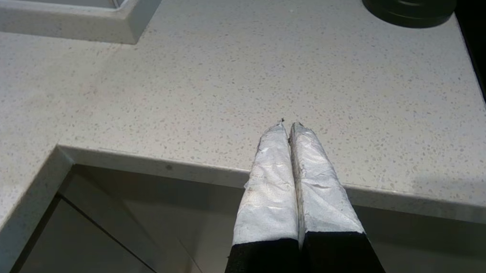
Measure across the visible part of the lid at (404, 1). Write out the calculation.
Real size ≈ 14.2 cm
Edges: (362, 1), (456, 1)
Apparent size = 456 - 362 = 94 px
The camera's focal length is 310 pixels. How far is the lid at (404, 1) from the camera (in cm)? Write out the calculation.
Distance from the camera = focal length * real size / apparent size = 310 * 14.2 / 94 = 46.8 cm
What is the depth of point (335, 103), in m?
0.375
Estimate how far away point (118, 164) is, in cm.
35.4
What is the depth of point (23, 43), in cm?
44.3
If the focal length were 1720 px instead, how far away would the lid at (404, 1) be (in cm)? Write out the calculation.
Distance from the camera = focal length * real size / apparent size = 1720 * 14.2 / 94 = 259.8 cm
